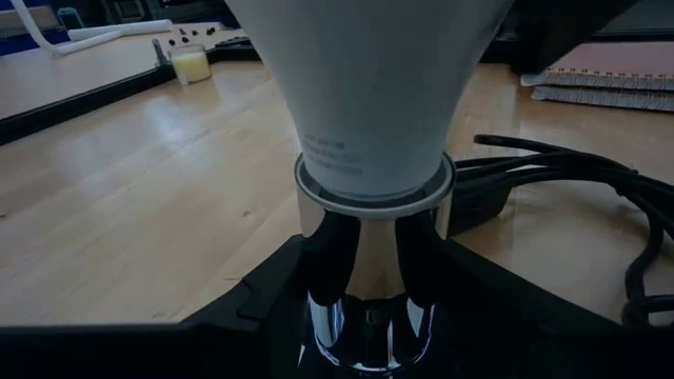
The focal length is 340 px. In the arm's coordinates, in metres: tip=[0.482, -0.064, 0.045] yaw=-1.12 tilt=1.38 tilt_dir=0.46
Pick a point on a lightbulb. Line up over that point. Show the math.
Lightbulb: pixel (368, 95)
Going straight down, the gripper lands at: (370, 337)
Error right in the image ≈ -0.003 m
Error up in the image ≈ -0.027 m, ignoring height (the point only appears above the landing spot because of the viewpoint)
Image right, in the arm's axes = (cos(yaw), sin(yaw)) = (cos(-1.12), sin(-1.12)) = (0.436, -0.900)
Image up, in the arm's axes = (-sin(yaw), cos(yaw)) = (0.900, 0.436)
Move = error right * image right + error up * image up = -0.003 * (0.436, -0.900) + (-0.027) * (0.900, 0.436) = (-0.026, -0.009) m
Target = tip + move = (0.482, -0.064) + (-0.026, -0.009) = (0.456, -0.073) m
Distance to move = sqrt((-0.026)^2 + (-0.009)^2) = 0.028 m
Lined up already (within 0.02 m)? 0.028 >= 0.02, so no
